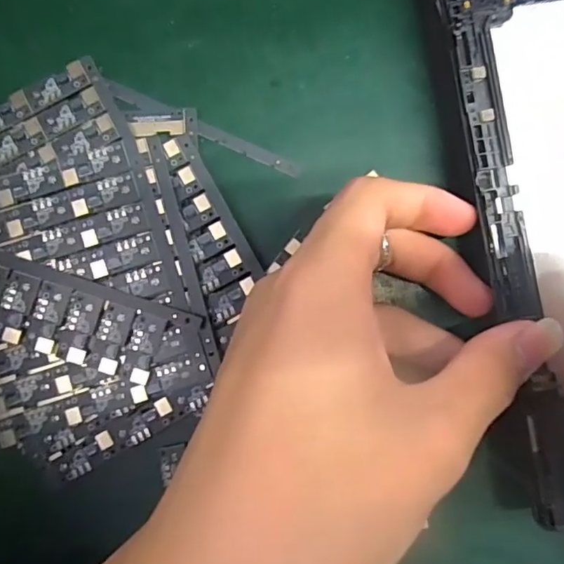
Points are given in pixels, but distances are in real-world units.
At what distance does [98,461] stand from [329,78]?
0.575ft

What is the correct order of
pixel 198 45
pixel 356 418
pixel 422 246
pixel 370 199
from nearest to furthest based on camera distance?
pixel 356 418
pixel 370 199
pixel 422 246
pixel 198 45

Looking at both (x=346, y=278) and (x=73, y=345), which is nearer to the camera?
(x=346, y=278)

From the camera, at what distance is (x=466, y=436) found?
0.461 ft

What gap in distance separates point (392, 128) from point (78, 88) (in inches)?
4.97

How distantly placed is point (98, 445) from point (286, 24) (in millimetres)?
183

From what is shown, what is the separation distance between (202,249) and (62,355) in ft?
0.210

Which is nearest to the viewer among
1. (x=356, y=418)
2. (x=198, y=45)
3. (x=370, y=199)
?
(x=356, y=418)

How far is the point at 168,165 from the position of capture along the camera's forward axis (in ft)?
0.653

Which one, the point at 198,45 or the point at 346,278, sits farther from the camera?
the point at 198,45

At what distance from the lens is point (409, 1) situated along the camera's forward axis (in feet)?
0.680

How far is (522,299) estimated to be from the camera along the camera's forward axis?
17.6 cm

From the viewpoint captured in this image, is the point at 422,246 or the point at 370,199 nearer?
the point at 370,199

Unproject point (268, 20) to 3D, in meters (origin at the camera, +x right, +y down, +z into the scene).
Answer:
(-0.006, -0.108, 0.211)

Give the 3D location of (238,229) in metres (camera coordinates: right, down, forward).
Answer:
(-0.017, -0.020, 0.201)

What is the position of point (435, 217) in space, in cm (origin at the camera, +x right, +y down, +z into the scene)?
(5.5, -2.3, 18.2)

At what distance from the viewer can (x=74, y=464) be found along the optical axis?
199 millimetres

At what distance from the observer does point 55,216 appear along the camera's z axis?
0.645 ft

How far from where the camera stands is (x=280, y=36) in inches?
8.28

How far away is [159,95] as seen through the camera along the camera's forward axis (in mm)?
208

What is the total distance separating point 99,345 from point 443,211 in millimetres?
134

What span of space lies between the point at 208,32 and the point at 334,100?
0.059 meters

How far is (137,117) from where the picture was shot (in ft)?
0.675
